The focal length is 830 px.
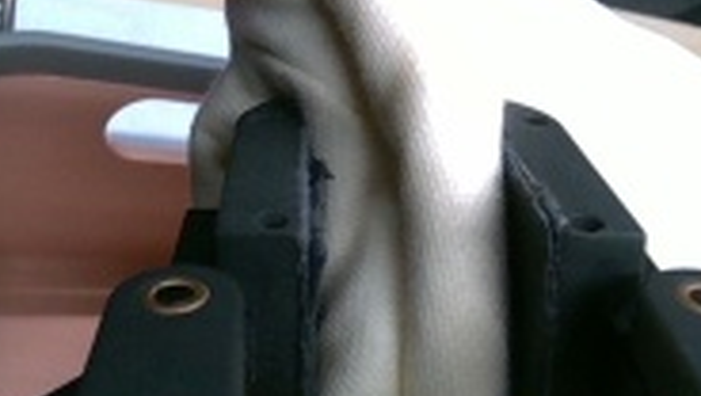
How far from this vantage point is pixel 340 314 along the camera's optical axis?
3.60 inches

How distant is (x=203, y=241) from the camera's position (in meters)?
0.08

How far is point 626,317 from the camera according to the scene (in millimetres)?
77

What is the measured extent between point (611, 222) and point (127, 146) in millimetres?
177

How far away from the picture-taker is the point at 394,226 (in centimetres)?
9.2

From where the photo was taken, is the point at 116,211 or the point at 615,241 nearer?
the point at 615,241

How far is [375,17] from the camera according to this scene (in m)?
0.09

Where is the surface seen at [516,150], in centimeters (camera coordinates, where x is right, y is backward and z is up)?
(1.8, -9.0, 0.5)

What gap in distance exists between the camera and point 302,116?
99 millimetres

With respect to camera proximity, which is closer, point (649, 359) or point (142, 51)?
point (649, 359)

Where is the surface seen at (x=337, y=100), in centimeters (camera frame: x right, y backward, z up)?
(-0.2, -9.6, 1.1)

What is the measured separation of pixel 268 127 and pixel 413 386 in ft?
0.11

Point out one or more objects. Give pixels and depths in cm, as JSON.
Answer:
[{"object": "cream cloth", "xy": [409, 131], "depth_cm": 8.8}]

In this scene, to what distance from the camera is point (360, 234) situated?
0.304 ft

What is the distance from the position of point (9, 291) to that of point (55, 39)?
0.275 ft

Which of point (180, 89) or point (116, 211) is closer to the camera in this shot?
point (180, 89)

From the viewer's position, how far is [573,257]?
76 millimetres
